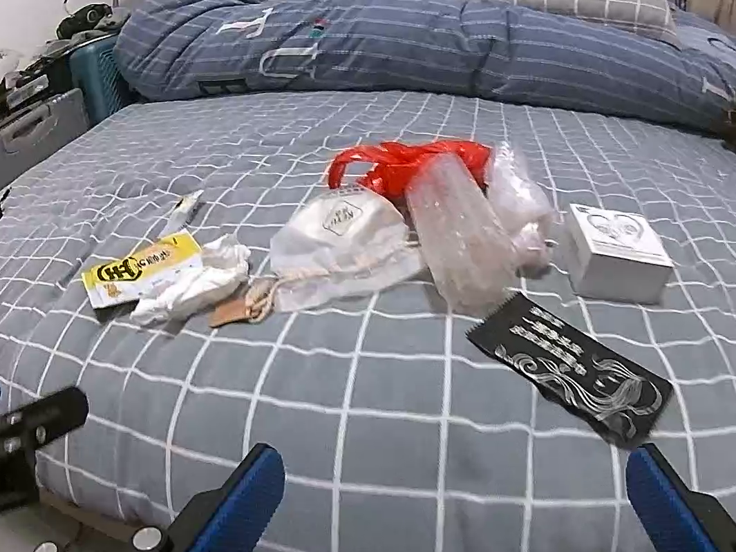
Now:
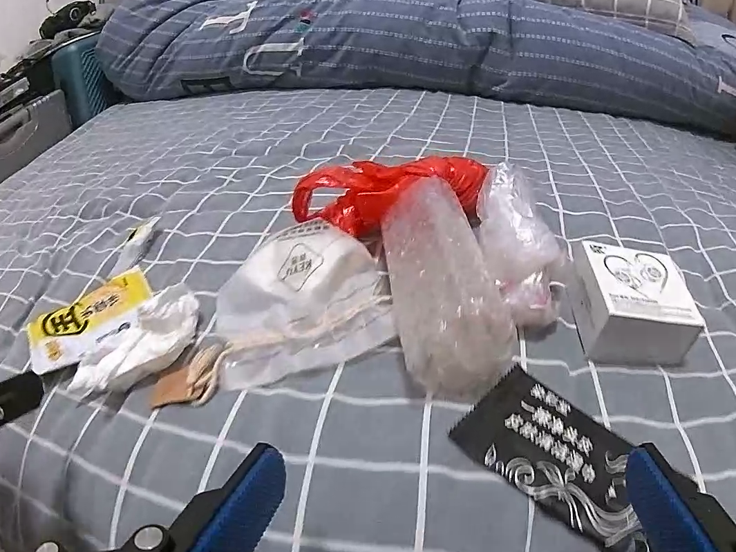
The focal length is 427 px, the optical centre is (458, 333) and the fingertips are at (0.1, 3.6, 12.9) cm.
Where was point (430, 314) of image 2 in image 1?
[452, 249]
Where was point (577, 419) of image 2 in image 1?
[569, 332]
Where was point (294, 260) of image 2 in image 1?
[337, 212]
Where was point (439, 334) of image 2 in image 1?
[459, 262]
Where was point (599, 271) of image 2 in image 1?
[584, 224]
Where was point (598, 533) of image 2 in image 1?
[590, 409]
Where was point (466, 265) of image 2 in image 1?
[478, 211]
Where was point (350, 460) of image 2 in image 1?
[388, 353]
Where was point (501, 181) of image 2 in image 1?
[503, 155]
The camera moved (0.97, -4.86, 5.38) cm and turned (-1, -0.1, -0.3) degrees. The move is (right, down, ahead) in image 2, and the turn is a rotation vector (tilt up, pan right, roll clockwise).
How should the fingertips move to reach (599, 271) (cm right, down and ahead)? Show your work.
Same point in image 1: (584, 224)
Lens distortion: too large to triangulate
Depth by eye ≈ 24.7 cm
Right of the camera ≈ 8.5 cm
Down from the camera ≈ -3.8 cm
From the fingertips = (right, down, depth) - fingertips = (8.5, -3.8, 24.7) - (0.1, 3.6, 12.9) = (8.4, -7.4, 11.8) cm
Would the fingertips close on that exact spot? no
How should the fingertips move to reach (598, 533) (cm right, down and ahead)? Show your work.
Same point in image 1: (590, 409)
Lens distortion: too large to triangulate
Depth by eye ≈ 16.4 cm
Right of the camera ≈ 6.1 cm
Down from the camera ≈ 8.7 cm
From the fingertips = (right, down, depth) - fingertips = (6.1, 8.7, 16.4) - (0.1, 3.6, 12.9) = (6.0, 5.1, 3.5) cm
Would the fingertips close on that exact spot? no
